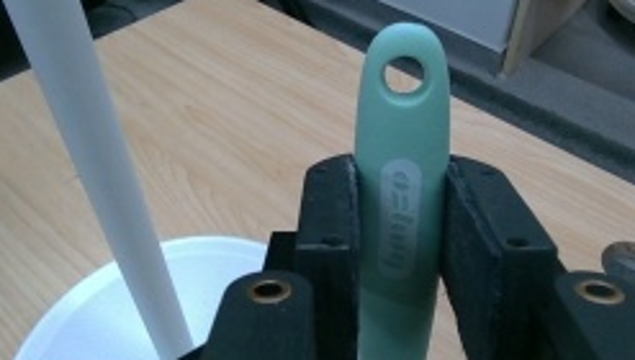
[INFO] pixel (137, 75) camera depth: 55.7cm
[INFO] d(pixel (212, 191), pixel (492, 356)): 38.7cm
[INFO] Euclidean pixel (546, 19)–pixel (104, 258): 149.5cm
